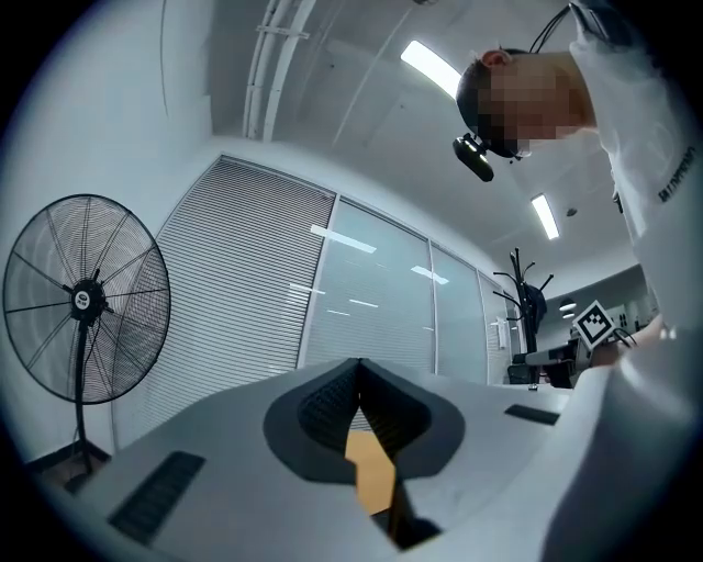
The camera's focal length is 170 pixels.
Relative to the camera, is the point at (461, 202) farther off than the point at (264, 148)?
(A) No
(B) Yes
-> (B) Yes
Relative to the camera, is the point at (389, 235) farther off than the point at (259, 332)?
(A) No
(B) Yes
-> (B) Yes
Relative to the camera, is the point at (464, 274) farther off than the point at (385, 209)?
(A) No
(B) Yes
-> (B) Yes
Can you estimate how far the point at (259, 332) is from the point at (389, 235)?
(A) 0.66 meters
(B) 1.29 meters
-> (B) 1.29 meters
How far does the camera sit from the point at (472, 323)?
(A) 0.79 meters
(B) 0.36 meters
(C) 1.70 meters
-> (C) 1.70 meters
